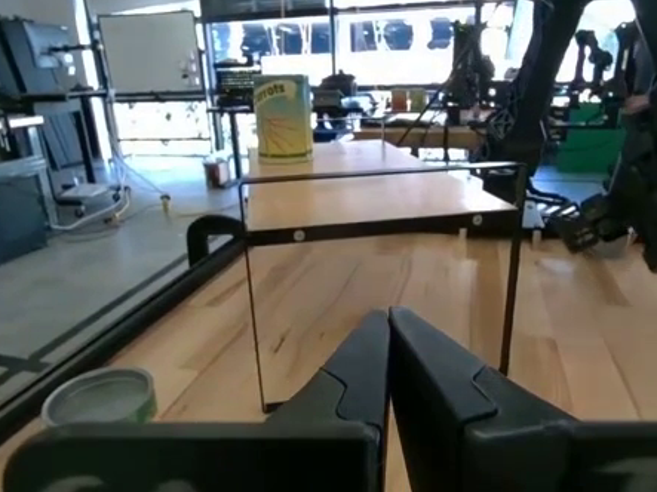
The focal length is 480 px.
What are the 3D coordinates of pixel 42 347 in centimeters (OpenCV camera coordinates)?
(-125.4, 44.5, 212.8)

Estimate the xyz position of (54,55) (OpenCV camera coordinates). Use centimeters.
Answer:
(-217.5, -151.3, 383.8)

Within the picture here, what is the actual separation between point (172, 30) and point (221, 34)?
0.430 metres

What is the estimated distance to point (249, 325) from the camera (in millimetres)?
505

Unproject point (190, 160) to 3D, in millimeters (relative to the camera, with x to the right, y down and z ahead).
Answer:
(-1323, -821, 4659)

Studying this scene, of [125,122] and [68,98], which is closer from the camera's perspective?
[68,98]

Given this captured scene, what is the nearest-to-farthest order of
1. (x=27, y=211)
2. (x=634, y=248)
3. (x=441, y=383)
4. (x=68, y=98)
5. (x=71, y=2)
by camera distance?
1. (x=441, y=383)
2. (x=634, y=248)
3. (x=27, y=211)
4. (x=68, y=98)
5. (x=71, y=2)

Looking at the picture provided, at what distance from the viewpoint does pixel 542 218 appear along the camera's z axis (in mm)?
732

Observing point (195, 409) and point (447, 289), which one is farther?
point (447, 289)

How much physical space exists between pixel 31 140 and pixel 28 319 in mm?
1738

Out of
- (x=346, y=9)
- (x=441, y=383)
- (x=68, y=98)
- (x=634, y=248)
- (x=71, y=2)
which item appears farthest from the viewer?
(x=71, y=2)

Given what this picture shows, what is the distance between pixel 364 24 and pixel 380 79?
46.3cm

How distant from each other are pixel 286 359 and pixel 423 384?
1.244ft

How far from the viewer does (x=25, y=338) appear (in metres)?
2.207

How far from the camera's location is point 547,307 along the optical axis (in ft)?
1.673

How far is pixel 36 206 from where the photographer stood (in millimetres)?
3345

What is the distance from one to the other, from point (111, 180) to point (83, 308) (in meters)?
1.919

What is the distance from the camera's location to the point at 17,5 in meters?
4.173

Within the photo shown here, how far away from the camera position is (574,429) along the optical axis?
1.41 inches

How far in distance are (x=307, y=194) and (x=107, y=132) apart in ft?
14.685

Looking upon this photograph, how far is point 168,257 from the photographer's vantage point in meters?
3.138

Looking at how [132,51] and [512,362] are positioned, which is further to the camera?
[132,51]

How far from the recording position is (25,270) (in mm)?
3019
